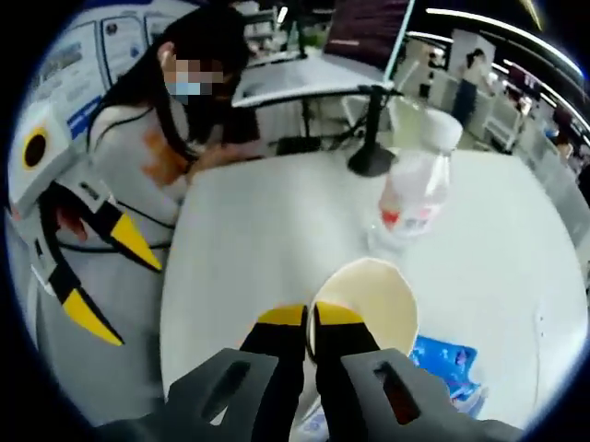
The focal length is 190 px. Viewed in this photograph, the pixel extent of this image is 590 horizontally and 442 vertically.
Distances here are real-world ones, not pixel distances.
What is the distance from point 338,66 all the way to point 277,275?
0.388 m

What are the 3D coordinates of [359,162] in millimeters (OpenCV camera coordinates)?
(95, -91, 315)

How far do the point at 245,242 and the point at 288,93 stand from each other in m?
0.212

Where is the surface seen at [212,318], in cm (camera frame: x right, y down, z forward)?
(-10.3, 11.6, 18.2)

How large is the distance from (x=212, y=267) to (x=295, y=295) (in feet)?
0.365

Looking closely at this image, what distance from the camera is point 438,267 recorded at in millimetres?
205

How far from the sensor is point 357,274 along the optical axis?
10.8cm

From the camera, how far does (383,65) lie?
0.223 m

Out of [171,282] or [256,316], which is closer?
[256,316]

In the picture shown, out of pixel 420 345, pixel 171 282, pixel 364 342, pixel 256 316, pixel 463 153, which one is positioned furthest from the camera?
pixel 463 153

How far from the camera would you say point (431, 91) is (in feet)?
8.530

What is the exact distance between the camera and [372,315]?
0.104 metres

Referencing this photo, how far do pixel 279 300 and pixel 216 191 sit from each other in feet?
0.715

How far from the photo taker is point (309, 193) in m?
0.295

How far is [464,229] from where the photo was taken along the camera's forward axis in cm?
23.6

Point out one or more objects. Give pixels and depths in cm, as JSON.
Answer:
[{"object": "cup", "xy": [373, 299], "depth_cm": 10.7}, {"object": "person", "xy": [147, 157], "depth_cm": 37.5}]

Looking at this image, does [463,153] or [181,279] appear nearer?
[181,279]

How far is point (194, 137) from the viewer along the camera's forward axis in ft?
1.726
